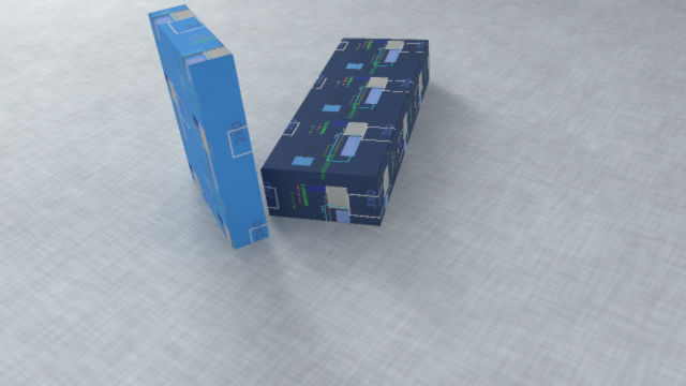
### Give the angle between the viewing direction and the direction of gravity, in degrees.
About 54°.

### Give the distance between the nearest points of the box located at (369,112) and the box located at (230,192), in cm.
About 0.8 centimeters.

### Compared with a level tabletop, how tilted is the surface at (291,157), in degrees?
About 0°.

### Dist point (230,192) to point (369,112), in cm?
About 11.9 centimeters.

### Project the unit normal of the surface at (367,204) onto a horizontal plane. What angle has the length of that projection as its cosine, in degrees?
About 0°.

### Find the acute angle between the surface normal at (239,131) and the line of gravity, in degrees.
About 90°.

